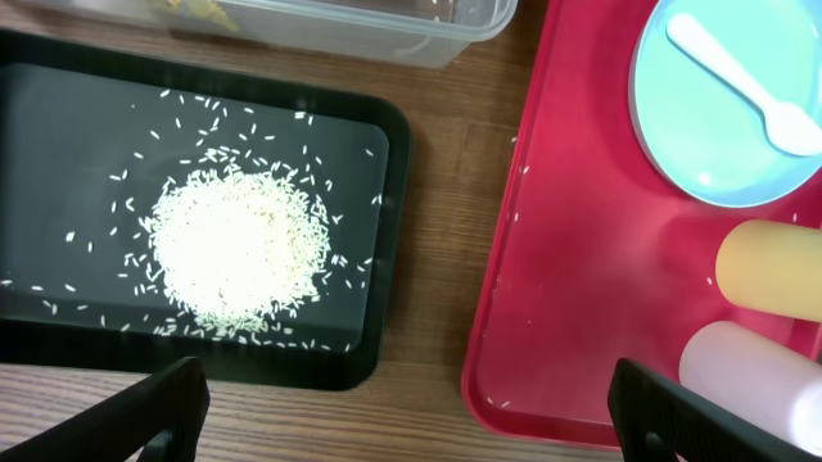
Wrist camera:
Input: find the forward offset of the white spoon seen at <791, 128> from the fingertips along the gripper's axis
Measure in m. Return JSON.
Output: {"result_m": 0.258}
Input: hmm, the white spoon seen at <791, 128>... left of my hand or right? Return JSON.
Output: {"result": "right"}
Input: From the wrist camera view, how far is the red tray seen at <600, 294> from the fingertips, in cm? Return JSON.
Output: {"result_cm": 27.7}
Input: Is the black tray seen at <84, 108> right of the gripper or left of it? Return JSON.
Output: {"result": "left"}
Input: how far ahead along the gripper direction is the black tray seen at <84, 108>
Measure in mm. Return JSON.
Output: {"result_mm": 199}
